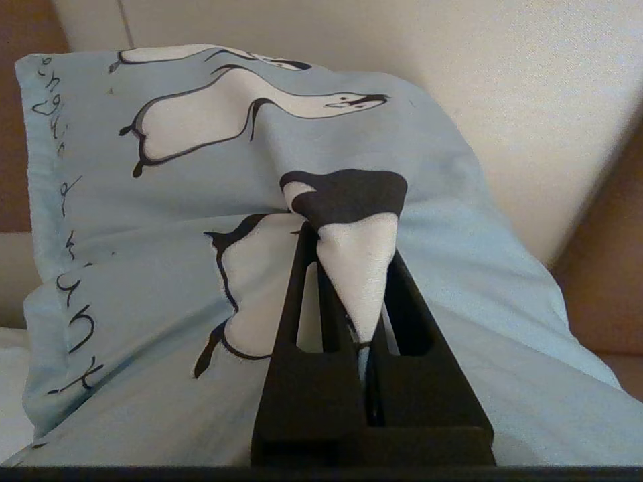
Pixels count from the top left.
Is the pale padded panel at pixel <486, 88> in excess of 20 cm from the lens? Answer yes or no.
yes

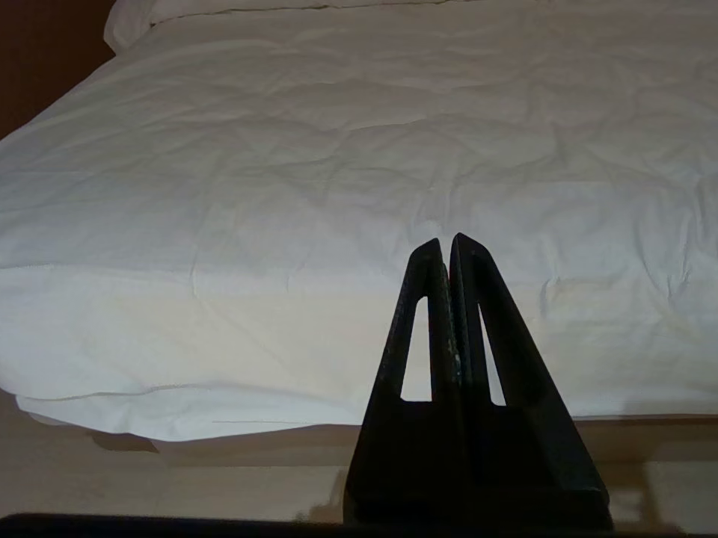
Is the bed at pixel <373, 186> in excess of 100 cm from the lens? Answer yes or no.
no

